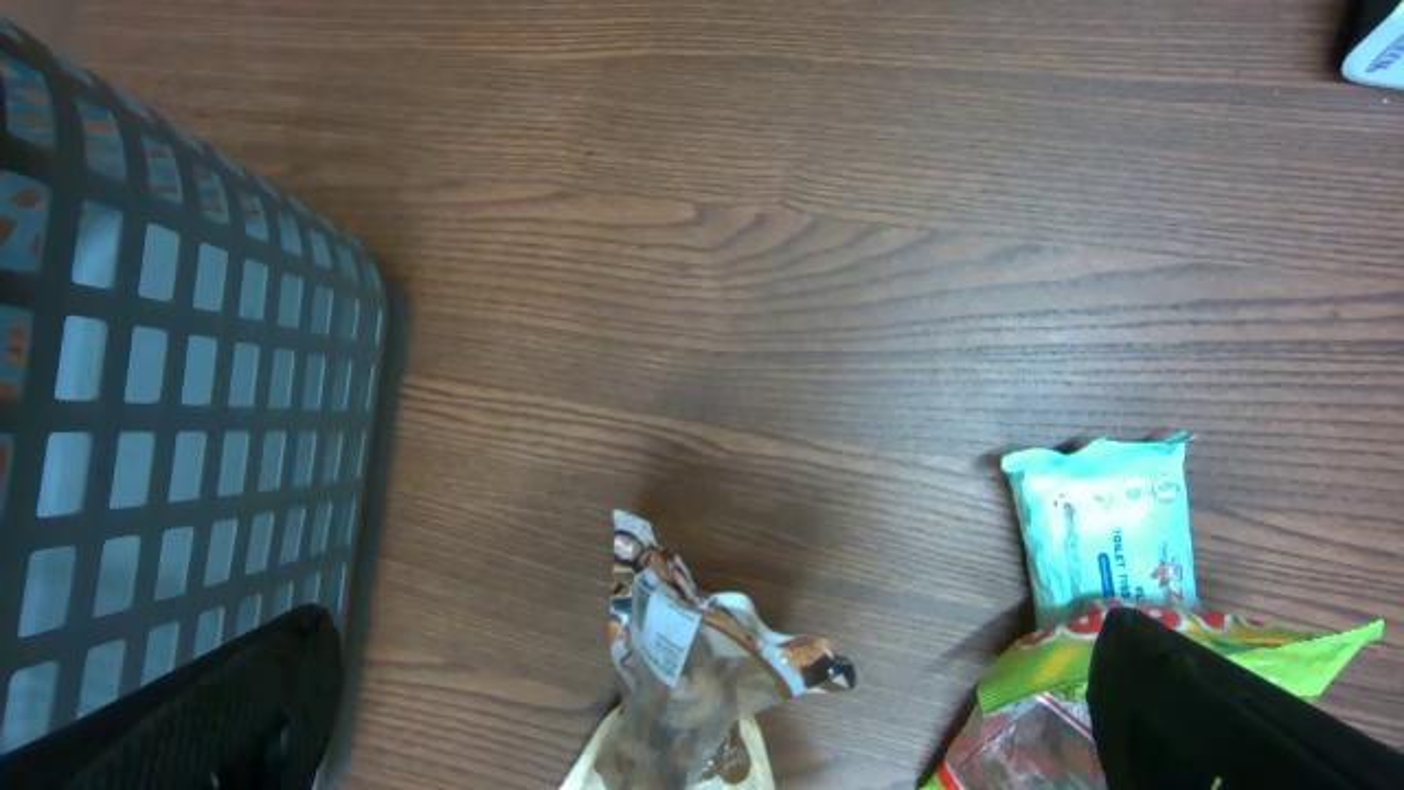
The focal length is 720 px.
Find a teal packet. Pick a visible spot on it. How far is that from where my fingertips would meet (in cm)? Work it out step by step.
Where the fingertips would meet: at (698, 649), depth ~ 9.5 cm
Teal packet: at (1100, 494), depth ~ 32.4 cm
Ahead = object depth - fingertip depth = 32.4 - 9.5 = 22.9 cm
Right of the fingertips ~ 18.2 cm
Down from the fingertips ~ 1.1 cm
Total distance = sqrt(ahead**2 + right**2 + down**2) = sqrt(22.9**2 + 18.2**2 + 1.1**2) = 29.3 cm
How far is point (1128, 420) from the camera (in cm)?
35.7
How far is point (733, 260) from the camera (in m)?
0.40
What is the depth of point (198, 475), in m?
0.27
